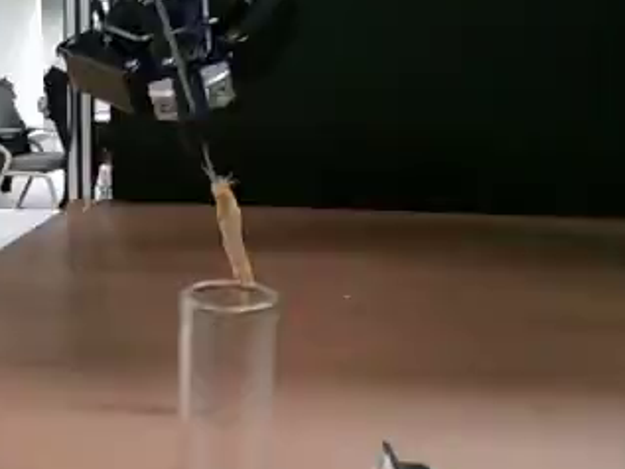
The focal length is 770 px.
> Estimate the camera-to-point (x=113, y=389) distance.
Approx. 53 cm.
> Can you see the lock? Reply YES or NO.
NO.
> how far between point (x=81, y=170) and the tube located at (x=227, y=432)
Approx. 120 cm.
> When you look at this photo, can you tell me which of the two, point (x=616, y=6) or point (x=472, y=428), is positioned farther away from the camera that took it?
Point (x=616, y=6).
